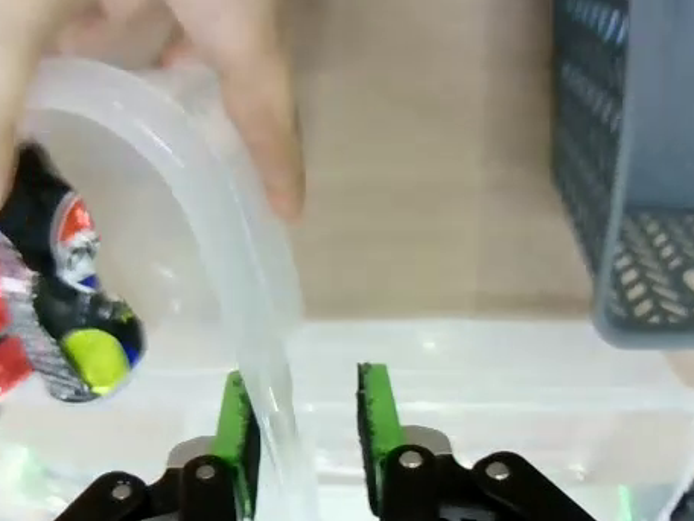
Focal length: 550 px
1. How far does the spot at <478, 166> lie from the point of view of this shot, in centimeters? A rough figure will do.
Around 31 cm.
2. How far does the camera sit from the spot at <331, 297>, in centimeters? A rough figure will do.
I'd say 36 cm.
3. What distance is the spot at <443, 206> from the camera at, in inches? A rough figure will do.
13 in, roughly.
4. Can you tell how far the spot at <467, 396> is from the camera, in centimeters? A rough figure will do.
Somewhere near 38 cm.
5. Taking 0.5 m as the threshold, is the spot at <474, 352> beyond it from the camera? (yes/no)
no
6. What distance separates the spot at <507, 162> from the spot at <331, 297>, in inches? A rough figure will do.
It's about 6 in.
